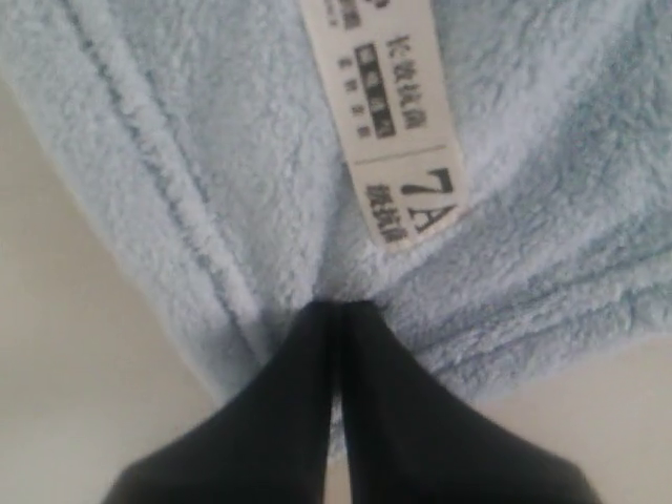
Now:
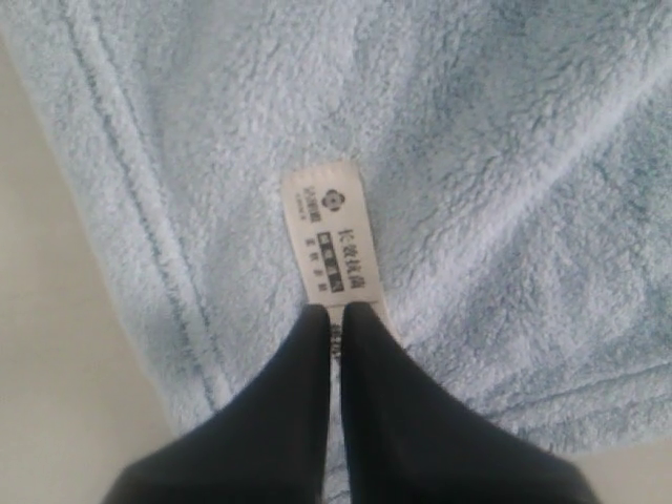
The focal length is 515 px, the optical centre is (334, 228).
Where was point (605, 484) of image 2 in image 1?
[591, 434]
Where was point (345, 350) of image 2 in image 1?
on the gripper
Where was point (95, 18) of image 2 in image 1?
out of view
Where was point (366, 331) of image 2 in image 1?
on the gripper
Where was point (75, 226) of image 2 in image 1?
out of view
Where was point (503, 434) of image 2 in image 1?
on the gripper
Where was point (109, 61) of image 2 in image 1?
out of view
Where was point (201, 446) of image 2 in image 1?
on the gripper
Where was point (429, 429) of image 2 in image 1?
on the gripper
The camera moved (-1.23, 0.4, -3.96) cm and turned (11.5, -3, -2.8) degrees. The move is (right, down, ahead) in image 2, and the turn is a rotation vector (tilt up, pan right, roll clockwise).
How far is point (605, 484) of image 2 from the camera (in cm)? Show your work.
Same point in image 1: (591, 434)
Lens distortion: small
Corrected for the turn = (591, 434) rotated by (-11.5, 3, 2.8) degrees = (643, 591)
Shift in y = 591 − 484 = 107 px
Pixels from centre = 591 − 228 = 363 px
Depth = (focal length × move down − pixels from centre × move ahead) ÷ shift = (515 × 0.4 − 363 × (-3.96)) ÷ 107 = (206 − (-1437.48)) ÷ 107 = 1643.48 ÷ 107 = 15.4 cm
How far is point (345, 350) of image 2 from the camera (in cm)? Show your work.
Same point in image 1: it moves with the camera, so can't triangulate
Depth by eye ≈ 10.0 cm
